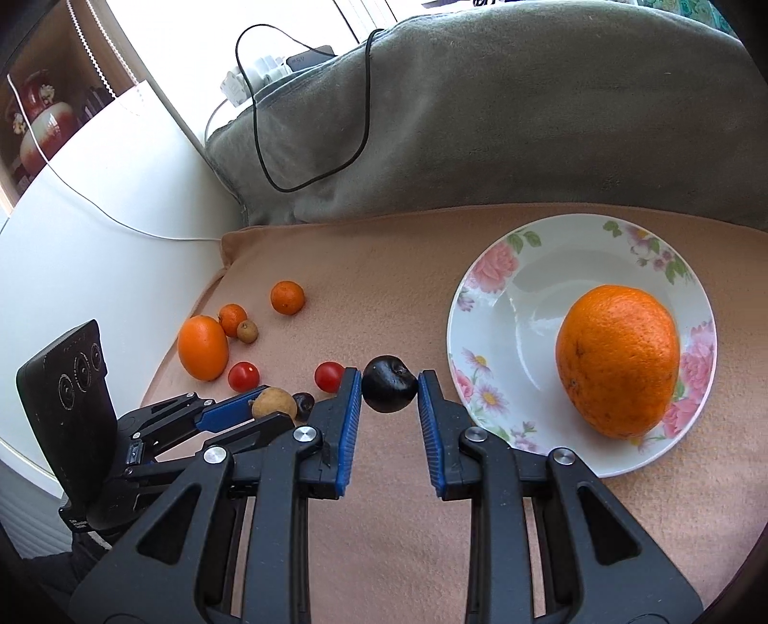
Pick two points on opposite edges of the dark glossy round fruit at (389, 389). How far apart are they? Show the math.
Real size ≈ 2.4 cm
Edges: (368, 363), (404, 407)
Size in the image = √((404 − 368)² + (407 − 363)²) = 57 px
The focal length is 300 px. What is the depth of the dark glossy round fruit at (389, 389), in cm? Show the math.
Distance = focal length × real size ÷ size in the image = 300 × 2.4 ÷ 57 = 12.6 cm
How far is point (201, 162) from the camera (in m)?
0.387
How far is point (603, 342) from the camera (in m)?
0.094
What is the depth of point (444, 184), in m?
0.245
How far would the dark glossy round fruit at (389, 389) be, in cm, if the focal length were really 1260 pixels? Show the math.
Distance = focal length × real size ÷ size in the image = 1260 × 2.4 ÷ 57 = 53.1 cm
